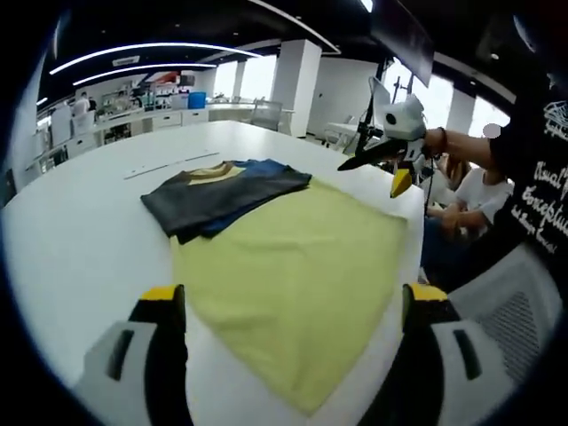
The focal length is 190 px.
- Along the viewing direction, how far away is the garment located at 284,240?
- It's 10 inches away.
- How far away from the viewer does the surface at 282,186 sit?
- Its depth is about 14 inches.
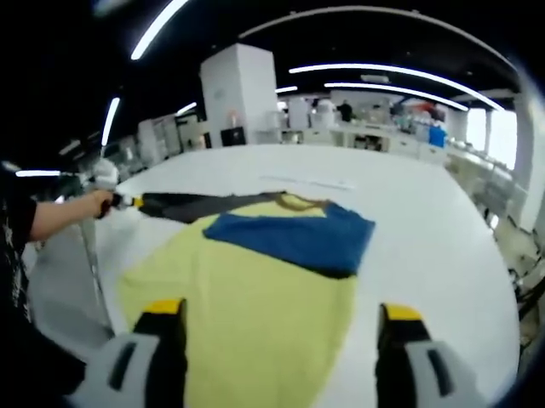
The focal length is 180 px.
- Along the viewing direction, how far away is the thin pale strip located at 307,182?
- It's 20 inches away.
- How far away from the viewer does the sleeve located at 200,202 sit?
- Its depth is about 18 inches.
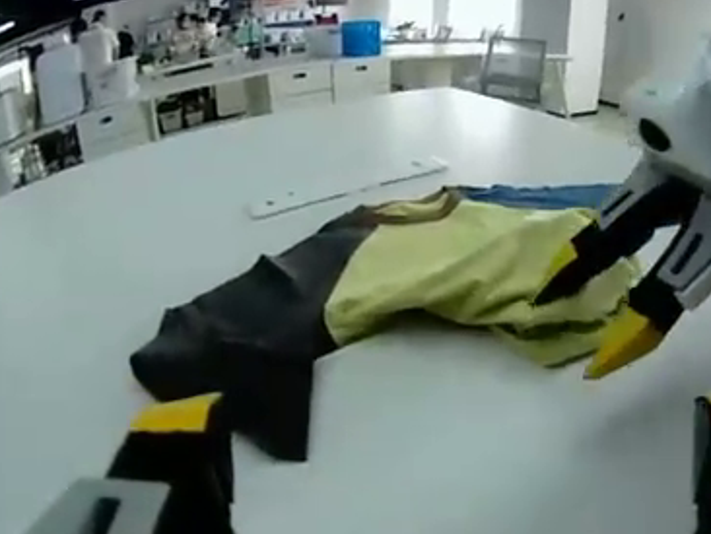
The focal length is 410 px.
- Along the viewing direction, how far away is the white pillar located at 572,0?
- It's 124 inches away.
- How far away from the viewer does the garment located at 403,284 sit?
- Its depth is about 12 inches.
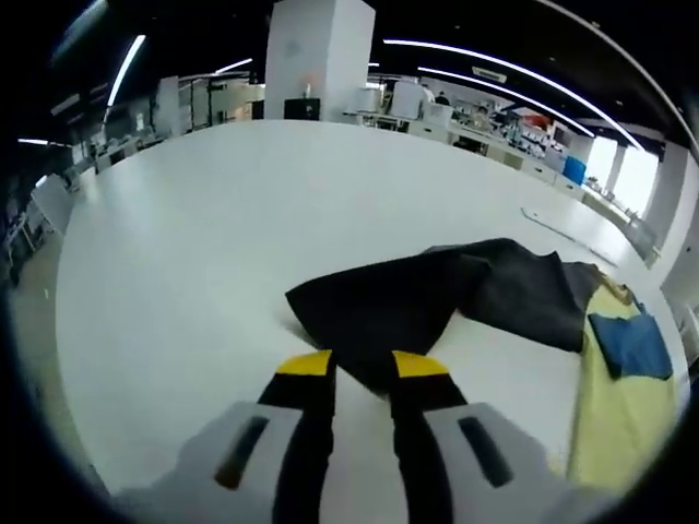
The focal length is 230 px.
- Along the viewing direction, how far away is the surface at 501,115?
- It's 166 inches away.
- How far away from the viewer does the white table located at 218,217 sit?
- Its depth is about 9 inches.
